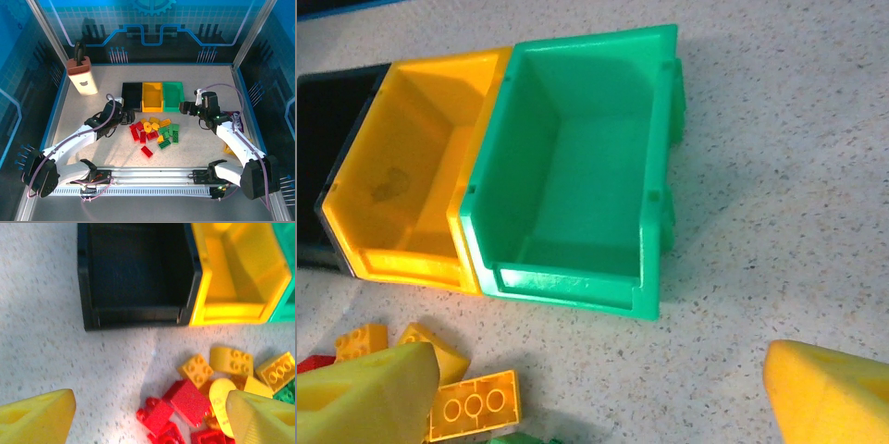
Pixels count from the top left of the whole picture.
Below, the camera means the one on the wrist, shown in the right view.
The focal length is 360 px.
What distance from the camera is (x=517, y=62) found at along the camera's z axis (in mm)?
259

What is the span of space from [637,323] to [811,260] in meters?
0.12

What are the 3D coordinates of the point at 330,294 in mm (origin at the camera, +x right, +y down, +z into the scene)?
(-246, 64, 335)

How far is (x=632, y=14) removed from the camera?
359 mm

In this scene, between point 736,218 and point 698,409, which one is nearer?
point 698,409

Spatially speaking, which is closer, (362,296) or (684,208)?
(684,208)

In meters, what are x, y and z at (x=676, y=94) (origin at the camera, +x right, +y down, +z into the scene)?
(0.052, -0.083, 0.228)

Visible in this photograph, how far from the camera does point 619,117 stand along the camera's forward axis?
1.011 ft

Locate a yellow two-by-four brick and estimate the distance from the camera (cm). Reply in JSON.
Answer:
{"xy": [473, 402], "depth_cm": 23.5}

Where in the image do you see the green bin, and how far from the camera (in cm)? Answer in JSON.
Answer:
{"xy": [566, 285], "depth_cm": 22.4}

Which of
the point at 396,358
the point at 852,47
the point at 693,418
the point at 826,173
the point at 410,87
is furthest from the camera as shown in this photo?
the point at 410,87

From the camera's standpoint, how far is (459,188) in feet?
0.75

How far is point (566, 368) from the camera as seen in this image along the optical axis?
0.24 metres

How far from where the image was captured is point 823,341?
8.15 inches

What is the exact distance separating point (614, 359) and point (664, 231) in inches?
3.70

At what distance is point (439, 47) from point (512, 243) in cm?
32.0

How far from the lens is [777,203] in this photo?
24.6cm

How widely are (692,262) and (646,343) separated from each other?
0.205 ft

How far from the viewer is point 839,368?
7.3 centimetres
